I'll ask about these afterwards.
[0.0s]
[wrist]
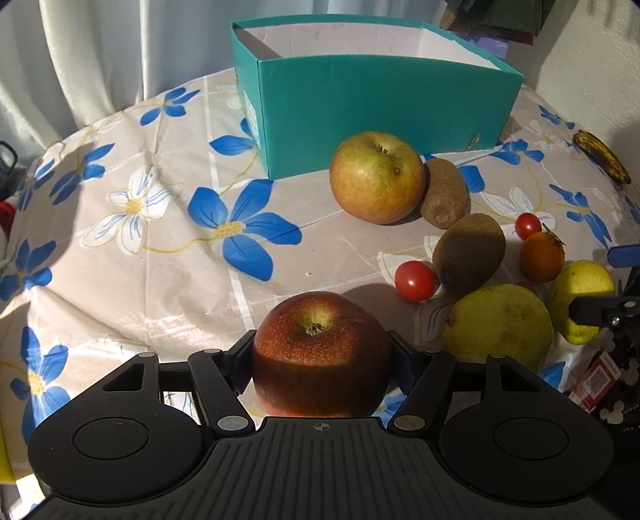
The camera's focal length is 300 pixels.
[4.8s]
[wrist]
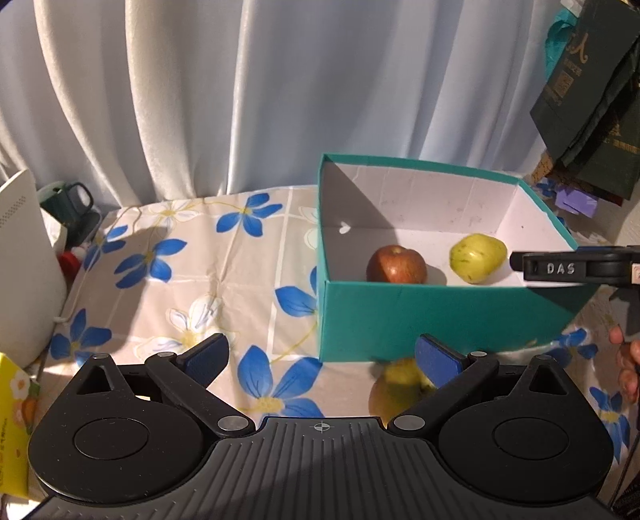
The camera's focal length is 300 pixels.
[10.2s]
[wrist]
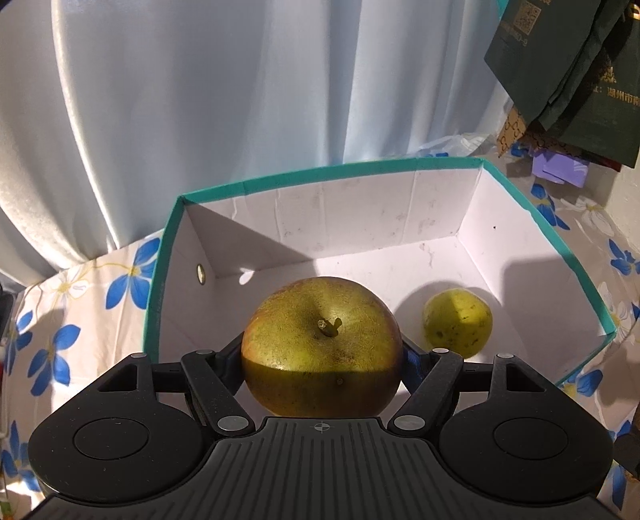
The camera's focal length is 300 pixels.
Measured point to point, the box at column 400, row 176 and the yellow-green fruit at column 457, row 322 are 135 mm apart.
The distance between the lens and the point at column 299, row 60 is 289 mm.
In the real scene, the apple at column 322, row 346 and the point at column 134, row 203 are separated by 320 mm, point to point.
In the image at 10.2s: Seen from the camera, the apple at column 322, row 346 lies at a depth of 103 mm.
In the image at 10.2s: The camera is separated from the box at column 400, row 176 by 252 mm.
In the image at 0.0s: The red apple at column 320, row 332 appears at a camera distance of 109 mm.
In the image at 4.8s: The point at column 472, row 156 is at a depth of 523 mm.
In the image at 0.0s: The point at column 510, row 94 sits 237 mm from the camera.
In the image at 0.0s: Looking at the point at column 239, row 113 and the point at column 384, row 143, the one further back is the point at column 239, row 113.
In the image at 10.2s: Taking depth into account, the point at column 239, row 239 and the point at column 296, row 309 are 172 mm apart.
